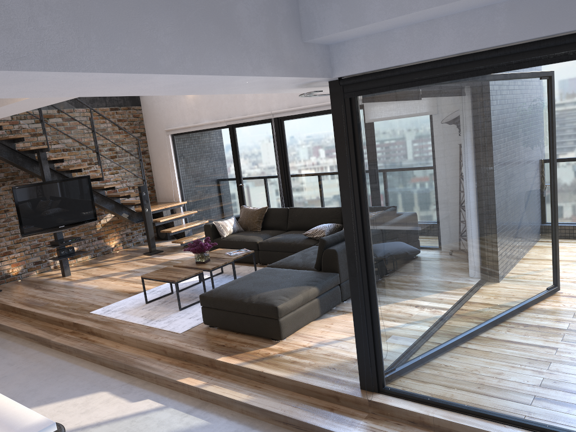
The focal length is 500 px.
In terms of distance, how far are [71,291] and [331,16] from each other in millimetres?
5797

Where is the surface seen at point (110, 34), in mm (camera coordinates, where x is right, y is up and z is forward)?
(-629, 670, 1768)

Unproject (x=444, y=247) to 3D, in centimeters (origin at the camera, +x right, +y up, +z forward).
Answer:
(90, -14, 287)

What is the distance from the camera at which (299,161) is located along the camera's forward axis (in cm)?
786

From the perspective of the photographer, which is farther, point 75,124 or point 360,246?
point 75,124

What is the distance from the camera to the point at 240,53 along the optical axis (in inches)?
90.0

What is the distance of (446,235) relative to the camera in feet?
9.33

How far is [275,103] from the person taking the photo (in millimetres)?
7806

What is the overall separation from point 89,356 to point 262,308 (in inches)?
76.0

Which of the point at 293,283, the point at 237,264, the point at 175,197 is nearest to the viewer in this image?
the point at 293,283

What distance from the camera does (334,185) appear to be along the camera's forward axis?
7.56 meters

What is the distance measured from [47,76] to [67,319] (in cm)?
465

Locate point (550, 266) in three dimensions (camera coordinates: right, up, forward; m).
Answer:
(1.34, -0.22, 2.54)

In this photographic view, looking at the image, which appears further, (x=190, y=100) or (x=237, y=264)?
(x=190, y=100)

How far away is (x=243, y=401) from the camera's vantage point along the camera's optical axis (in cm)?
363

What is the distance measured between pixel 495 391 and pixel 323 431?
1082 mm

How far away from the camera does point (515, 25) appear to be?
2.26 m

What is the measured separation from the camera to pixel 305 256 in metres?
5.67

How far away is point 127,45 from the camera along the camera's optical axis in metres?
1.82

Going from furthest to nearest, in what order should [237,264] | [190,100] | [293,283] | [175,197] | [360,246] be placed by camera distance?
1. [175,197]
2. [190,100]
3. [237,264]
4. [293,283]
5. [360,246]

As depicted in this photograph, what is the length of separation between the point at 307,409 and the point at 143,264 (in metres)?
5.30

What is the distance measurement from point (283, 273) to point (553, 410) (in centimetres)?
292

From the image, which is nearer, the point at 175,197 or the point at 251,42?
the point at 251,42
